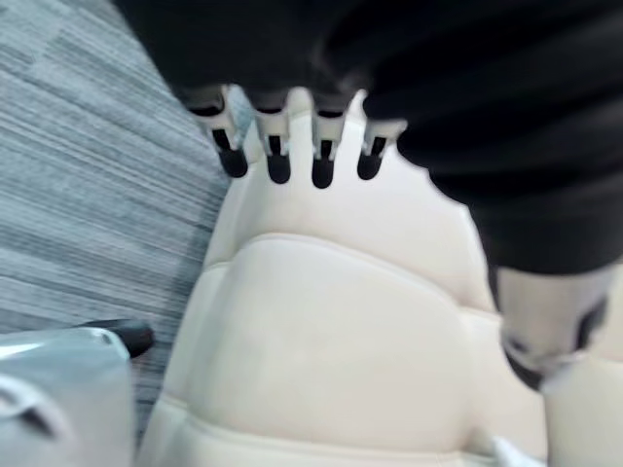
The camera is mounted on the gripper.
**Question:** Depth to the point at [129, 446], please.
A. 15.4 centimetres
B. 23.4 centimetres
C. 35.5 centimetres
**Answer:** B

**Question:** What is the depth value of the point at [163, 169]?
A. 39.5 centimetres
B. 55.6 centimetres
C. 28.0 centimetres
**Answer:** B

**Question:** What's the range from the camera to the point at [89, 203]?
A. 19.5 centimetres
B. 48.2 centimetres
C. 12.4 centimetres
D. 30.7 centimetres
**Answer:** B

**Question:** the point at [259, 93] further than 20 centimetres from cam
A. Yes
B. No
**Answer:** B

